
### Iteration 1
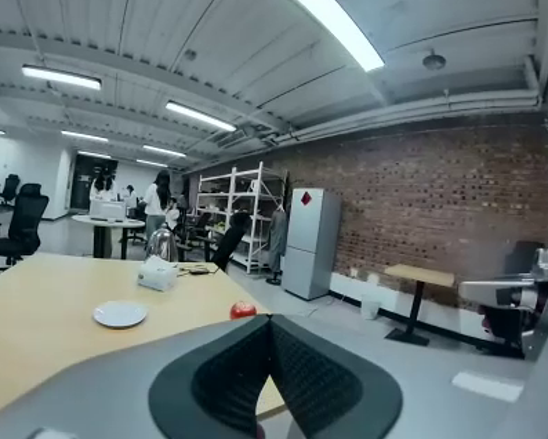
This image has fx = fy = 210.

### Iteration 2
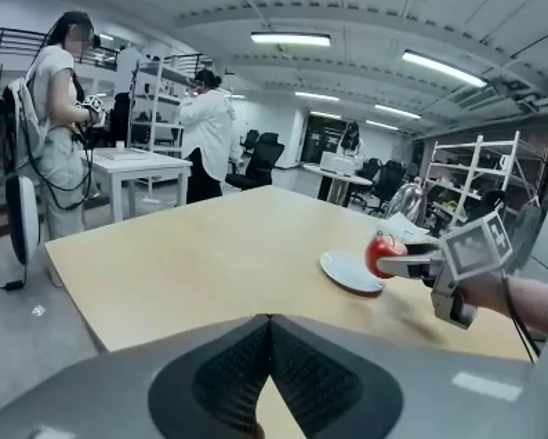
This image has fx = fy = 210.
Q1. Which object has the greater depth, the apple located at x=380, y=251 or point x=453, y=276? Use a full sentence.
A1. Measured from the camera, the farther of the apple located at x=380, y=251 and point x=453, y=276 is the apple located at x=380, y=251.

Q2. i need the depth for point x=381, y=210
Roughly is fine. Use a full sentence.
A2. The distance between the lens and point x=381, y=210 is 14 feet.

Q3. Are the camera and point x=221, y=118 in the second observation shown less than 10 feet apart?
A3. yes

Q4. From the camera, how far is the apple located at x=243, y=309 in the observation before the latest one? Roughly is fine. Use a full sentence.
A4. The photo places the apple located at x=243, y=309 in the observation before the latest one at a depth of 2 feet.

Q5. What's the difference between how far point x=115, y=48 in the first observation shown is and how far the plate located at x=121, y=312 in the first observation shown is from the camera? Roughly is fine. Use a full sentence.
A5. Seen from the camera, point x=115, y=48 in the first observation shown lies further off than the plate located at x=121, y=312 in the first observation shown by about 4 feet.

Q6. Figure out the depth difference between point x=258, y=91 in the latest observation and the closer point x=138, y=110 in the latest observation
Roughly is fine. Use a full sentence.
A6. The depth gap between point x=138, y=110 in the latest observation and the farther point x=258, y=91 in the latest observation is 8 feet.

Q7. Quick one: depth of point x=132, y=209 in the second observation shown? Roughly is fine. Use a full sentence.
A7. Point x=132, y=209 in the second observation shown appears at a camera distance of 6 feet.

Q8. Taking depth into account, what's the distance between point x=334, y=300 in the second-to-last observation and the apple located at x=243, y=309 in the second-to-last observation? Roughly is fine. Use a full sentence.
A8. The segment joining point x=334, y=300 in the second-to-last observation and the apple located at x=243, y=309 in the second-to-last observation has a length of 9 feet.

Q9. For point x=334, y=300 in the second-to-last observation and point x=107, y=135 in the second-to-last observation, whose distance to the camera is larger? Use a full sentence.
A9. Between point x=334, y=300 in the second-to-last observation and point x=107, y=135 in the second-to-last observation, the one lying at greater depth is point x=107, y=135 in the second-to-last observation.

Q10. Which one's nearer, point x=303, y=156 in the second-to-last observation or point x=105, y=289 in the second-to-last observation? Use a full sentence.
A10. Of point x=303, y=156 in the second-to-last observation and point x=105, y=289 in the second-to-last observation, the lower depth value goes to point x=105, y=289 in the second-to-last observation.

